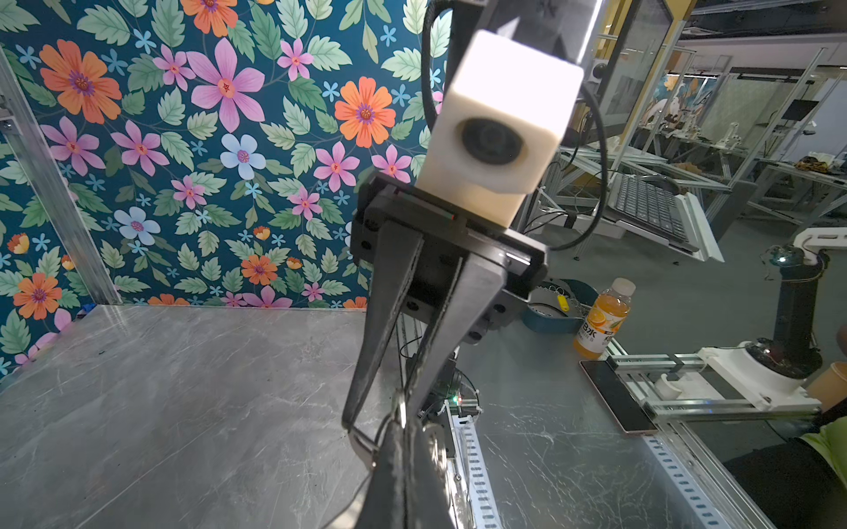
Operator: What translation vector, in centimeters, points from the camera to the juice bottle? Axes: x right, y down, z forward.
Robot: [45.6, 10.0, 66.8]
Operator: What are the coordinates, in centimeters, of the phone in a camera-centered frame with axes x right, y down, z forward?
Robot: [46.7, 29.1, 61.0]
